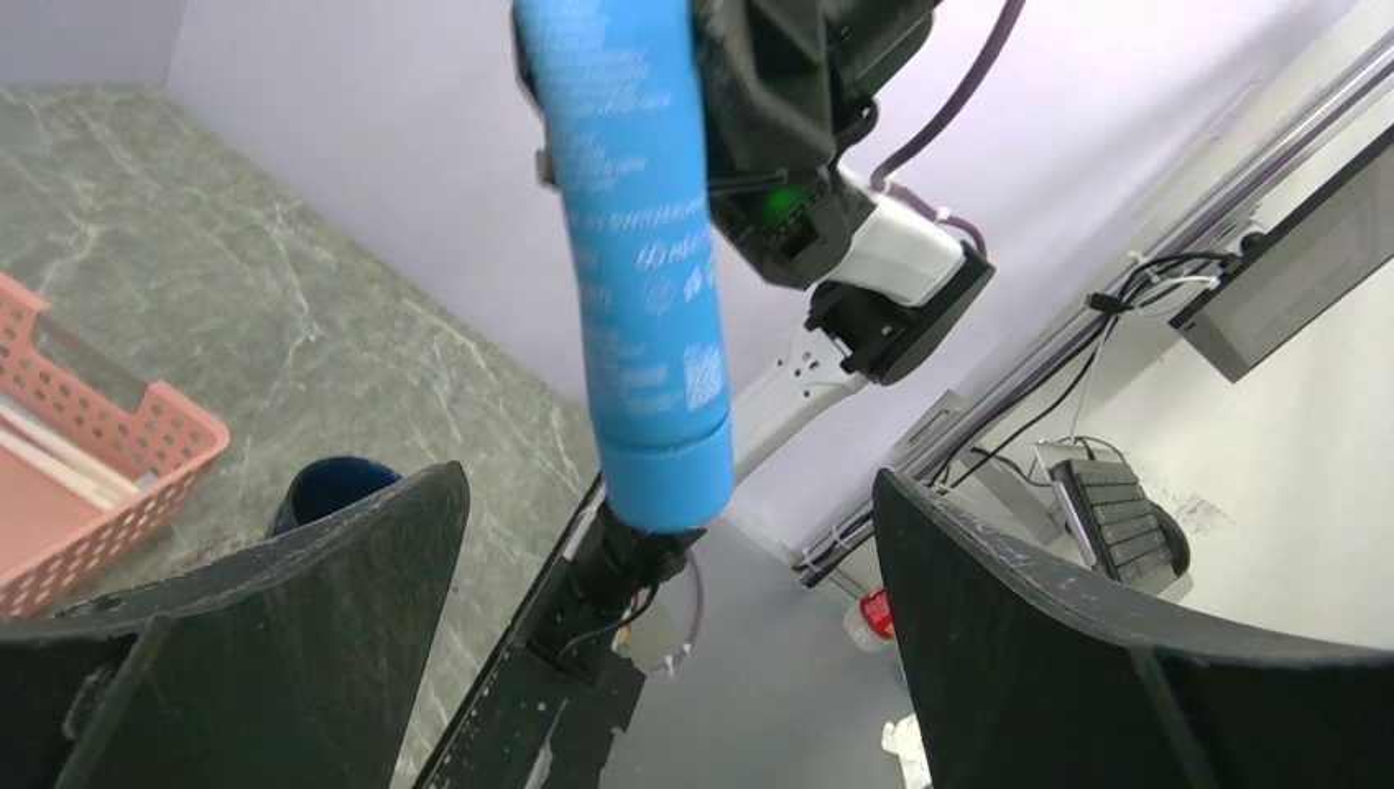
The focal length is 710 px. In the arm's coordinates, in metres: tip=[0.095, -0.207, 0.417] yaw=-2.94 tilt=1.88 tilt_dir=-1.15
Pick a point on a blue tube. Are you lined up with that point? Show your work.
Blue tube: at (612, 58)
Spot straight below the gripper: below the picture
Gap right in the picture: about -0.052 m
Gap up in the picture: about -0.010 m, ignoring height (the point only appears above the landing spot because of the viewpoint)
Picture right, in the arm's axes = (cos(yaw), sin(yaw)) = (cos(-2.94), sin(-2.94)) = (-0.980, -0.200)
Picture up, in the arm's axes = (-sin(yaw), cos(yaw)) = (0.200, -0.980)
Move = gap right * picture right + gap up * picture up = -0.052 * (-0.980, -0.200) + (-0.010) * (0.200, -0.980) = (0.049, 0.020) m
Goal = tip + move = (0.095, -0.207) + (0.049, 0.020) = (0.144, -0.187) m
Distance to move = sqrt(0.049^2 + 0.020^2) = 0.053 m
Lined up (within 0.02 m)? 0.053 >= 0.02, so no
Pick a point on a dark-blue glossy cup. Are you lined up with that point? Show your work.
Dark-blue glossy cup: at (336, 480)
Spot straight below the gripper: below the picture
Gap right in the picture: about -0.083 m
Gap up in the picture: about 0.270 m
Picture right, in the arm's axes = (cos(yaw), sin(yaw)) = (cos(-2.94), sin(-2.94)) = (-0.980, -0.200)
Picture up, in the arm's axes = (-sin(yaw), cos(yaw)) = (0.200, -0.980)
Move = gap right * picture right + gap up * picture up = -0.083 * (-0.980, -0.200) + 0.270 * (0.200, -0.980) = (0.135, -0.248) m
Goal = tip + move = (0.095, -0.207) + (0.135, -0.248) = (0.230, -0.455) m
Distance to move = sqrt(0.135^2 + (-0.248)^2) = 0.282 m
Lined up (within 0.02 m)? 0.282 >= 0.02, so no
